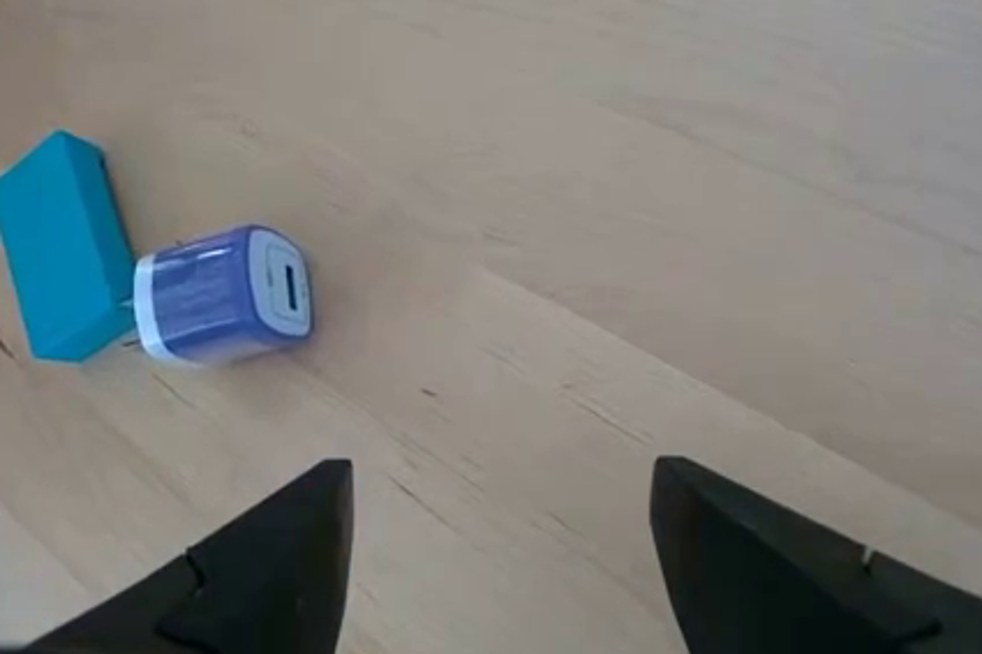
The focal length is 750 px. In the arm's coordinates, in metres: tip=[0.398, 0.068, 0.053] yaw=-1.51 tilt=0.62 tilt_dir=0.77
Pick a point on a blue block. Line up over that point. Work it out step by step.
Blue block: at (70, 264)
Spot straight below the gripper: (613, 475)
Offset right in the picture ≈ -0.154 m
Offset up in the picture ≈ 0.059 m
Picture right, in the arm's axes = (cos(yaw), sin(yaw)) = (cos(-1.51), sin(-1.51)) = (0.061, -0.998)
Picture up, in the arm's axes = (-sin(yaw), cos(yaw)) = (0.998, 0.061)
Move = offset right × picture right + offset up × picture up = -0.154 × (0.061, -0.998) + 0.059 × (0.998, 0.061) = (0.049, 0.157) m
Goal = tip + move = (0.398, 0.068) + (0.049, 0.157) = (0.447, 0.225) m
Length of the move = √(0.049² + 0.157²) = 0.164 m
Lined up before moving (within 0.02 m)? 0.164 ≥ 0.02, so no
